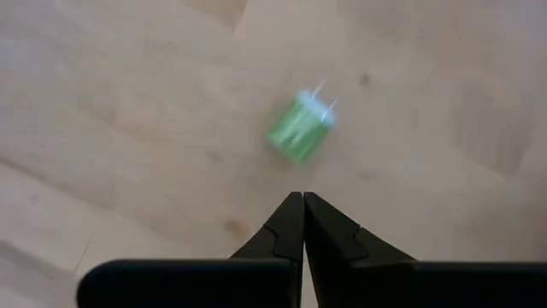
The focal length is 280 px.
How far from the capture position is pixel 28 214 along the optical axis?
0.600 ft

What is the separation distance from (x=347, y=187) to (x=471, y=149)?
3.70 inches

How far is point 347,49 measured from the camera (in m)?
0.194

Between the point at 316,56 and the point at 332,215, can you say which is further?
the point at 316,56

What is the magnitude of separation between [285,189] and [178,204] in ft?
0.242

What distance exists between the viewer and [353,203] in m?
0.193

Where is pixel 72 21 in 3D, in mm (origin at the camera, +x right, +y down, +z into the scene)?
(-136, -90, 185)

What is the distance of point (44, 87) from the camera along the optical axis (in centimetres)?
18.4

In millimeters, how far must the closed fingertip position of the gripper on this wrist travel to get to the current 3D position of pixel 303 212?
24

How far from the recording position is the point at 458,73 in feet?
0.647

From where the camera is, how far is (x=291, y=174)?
19.1cm

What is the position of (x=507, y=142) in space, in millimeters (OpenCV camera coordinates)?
(168, -9, 198)

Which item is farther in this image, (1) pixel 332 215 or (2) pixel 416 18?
(2) pixel 416 18

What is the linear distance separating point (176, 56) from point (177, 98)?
0.096 ft

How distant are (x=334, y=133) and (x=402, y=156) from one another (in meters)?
0.051

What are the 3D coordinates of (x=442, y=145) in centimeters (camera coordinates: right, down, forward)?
(12.0, -0.7, 19.6)

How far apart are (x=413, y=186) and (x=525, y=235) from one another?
3.53 inches

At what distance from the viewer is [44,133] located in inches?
7.24

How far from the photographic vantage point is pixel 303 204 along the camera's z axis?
0.092 metres

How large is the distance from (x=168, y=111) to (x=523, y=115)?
25.2 cm

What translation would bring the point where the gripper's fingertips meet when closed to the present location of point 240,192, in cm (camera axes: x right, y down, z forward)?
(-3.3, 0.7, 8.0)

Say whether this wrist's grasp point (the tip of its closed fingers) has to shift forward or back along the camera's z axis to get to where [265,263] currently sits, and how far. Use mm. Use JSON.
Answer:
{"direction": "back", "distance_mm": 74}

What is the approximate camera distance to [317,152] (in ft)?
0.630

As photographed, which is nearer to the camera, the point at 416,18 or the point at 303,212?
the point at 303,212

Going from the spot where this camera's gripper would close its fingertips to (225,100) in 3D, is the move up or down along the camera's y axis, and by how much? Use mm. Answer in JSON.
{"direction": "up", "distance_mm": 56}
